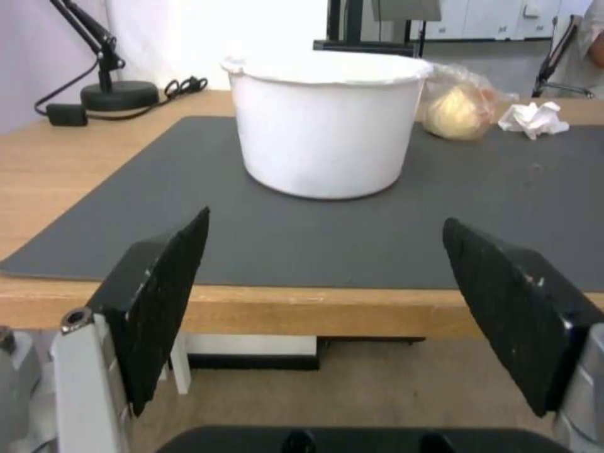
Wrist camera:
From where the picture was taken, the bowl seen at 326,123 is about 0.258 m away.
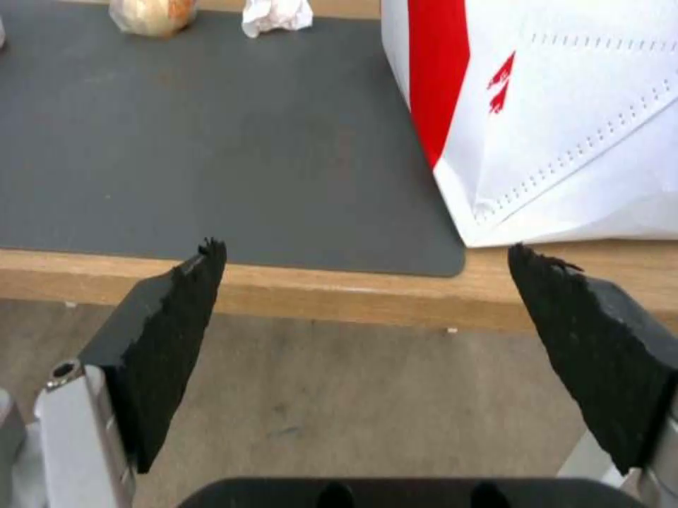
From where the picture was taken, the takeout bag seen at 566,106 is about 0.187 m away.
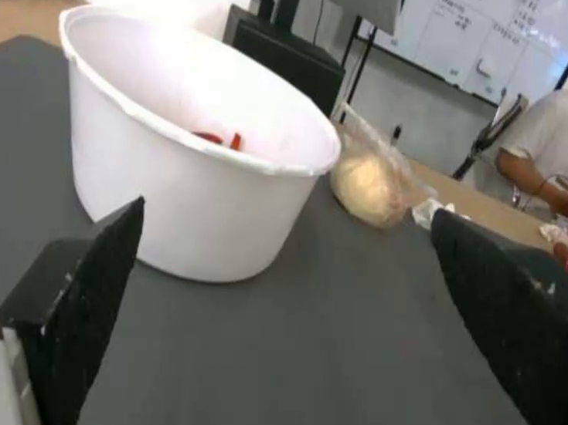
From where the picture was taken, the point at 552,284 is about 0.089 m away.
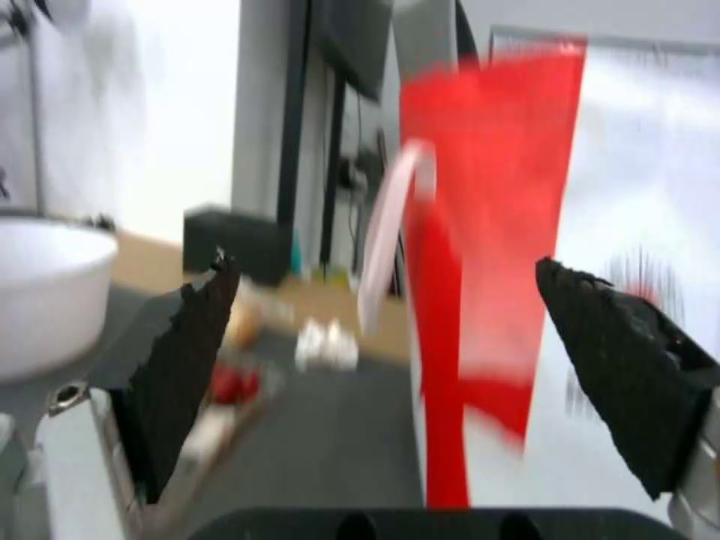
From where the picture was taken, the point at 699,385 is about 0.069 m away.
